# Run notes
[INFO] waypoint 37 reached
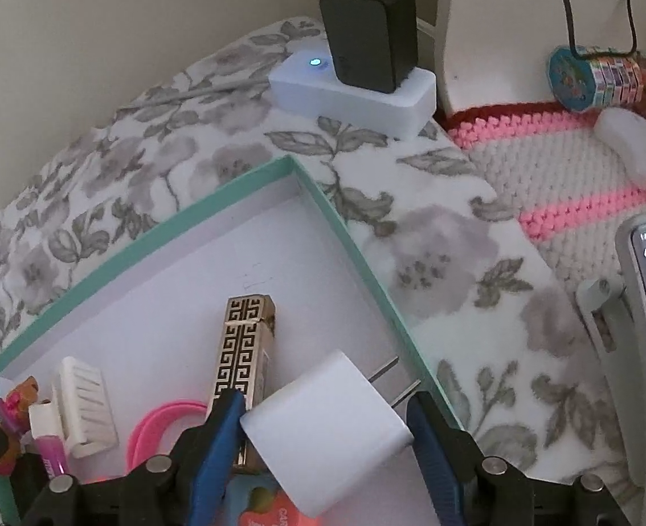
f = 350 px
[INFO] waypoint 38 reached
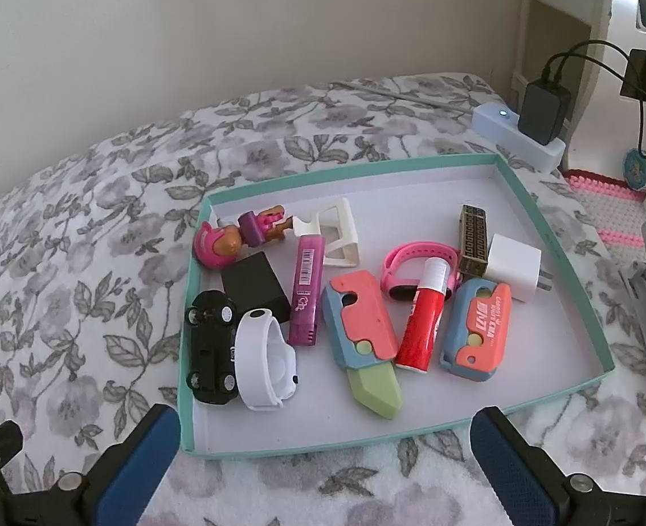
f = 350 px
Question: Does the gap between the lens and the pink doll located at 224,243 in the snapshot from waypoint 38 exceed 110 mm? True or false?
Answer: true

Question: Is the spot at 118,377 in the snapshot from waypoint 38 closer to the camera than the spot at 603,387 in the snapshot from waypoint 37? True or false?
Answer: false

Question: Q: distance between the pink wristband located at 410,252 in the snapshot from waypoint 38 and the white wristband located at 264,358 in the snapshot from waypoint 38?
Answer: approximately 138 mm

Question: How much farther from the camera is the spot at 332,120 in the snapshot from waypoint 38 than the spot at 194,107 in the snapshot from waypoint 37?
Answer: 136 mm

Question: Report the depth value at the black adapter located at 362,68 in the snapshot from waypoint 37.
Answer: approximately 181 mm

